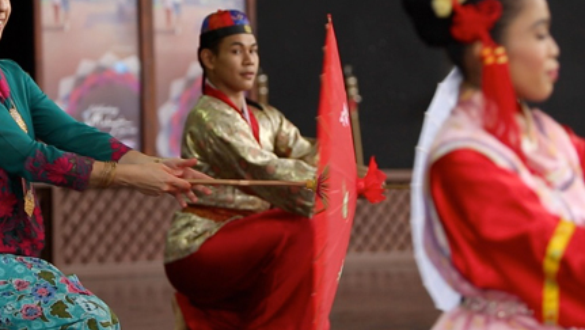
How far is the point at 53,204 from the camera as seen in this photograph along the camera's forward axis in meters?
12.3

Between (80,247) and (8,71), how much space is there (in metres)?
6.97

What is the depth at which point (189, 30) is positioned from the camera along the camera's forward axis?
12.5 m

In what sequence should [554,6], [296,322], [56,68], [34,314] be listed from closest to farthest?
[34,314] → [296,322] → [56,68] → [554,6]

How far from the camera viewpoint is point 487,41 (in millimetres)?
3294

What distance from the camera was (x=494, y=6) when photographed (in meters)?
3.29

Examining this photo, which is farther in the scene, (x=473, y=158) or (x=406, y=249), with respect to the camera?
(x=406, y=249)

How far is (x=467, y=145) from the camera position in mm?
3238

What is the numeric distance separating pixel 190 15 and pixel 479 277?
9.37 m

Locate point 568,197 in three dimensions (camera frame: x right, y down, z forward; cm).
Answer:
(40, 5, 340)

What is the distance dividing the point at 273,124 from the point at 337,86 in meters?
2.36

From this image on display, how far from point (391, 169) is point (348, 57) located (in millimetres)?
717

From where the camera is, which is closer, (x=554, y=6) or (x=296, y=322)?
(x=296, y=322)

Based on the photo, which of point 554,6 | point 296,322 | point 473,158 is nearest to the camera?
point 473,158

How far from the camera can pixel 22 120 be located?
5421mm

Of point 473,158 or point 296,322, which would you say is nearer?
point 473,158

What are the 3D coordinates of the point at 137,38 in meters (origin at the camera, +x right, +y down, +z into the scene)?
(-0.82, -0.67, 12.39)

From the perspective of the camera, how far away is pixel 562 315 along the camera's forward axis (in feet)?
10.4

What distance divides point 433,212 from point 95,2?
9.06 meters

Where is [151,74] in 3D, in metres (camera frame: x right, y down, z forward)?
(-0.75, -0.48, 12.41)

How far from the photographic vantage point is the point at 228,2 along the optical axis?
1276 cm

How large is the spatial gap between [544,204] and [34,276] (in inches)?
81.0

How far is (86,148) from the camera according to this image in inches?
220
